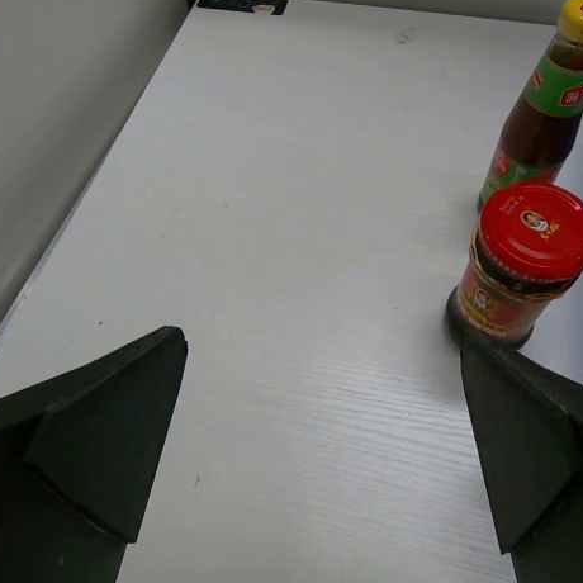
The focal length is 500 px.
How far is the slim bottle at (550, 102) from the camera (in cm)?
33.1
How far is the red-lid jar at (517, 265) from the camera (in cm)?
27.6
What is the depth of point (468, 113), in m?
0.51
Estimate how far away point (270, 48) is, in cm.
57.1
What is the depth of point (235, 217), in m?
0.45
